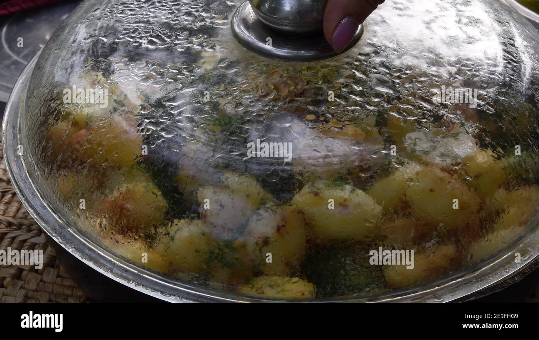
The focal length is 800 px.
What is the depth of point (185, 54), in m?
0.424
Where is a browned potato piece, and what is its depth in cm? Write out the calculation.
Pixel: (278, 288)
Edges: (240, 287), (314, 289)
Span in pixels = √((314 − 240)² + (289 − 287)²) = 74 px
Physical span ≈ 3.5 cm
Depth = focal length × physical span / span in pixels = 800 × 3.5 / 74 = 37.8 cm
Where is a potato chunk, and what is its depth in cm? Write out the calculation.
Pixel: (341, 214)
Edges: (292, 199), (377, 222)
Span in pixels = √((377 − 292)² + (222 − 199)²) = 88 px
Physical span ≈ 4.1 cm
Depth = focal length × physical span / span in pixels = 800 × 4.1 / 88 = 37.3 cm
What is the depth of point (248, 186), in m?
0.385
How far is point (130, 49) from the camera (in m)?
0.436
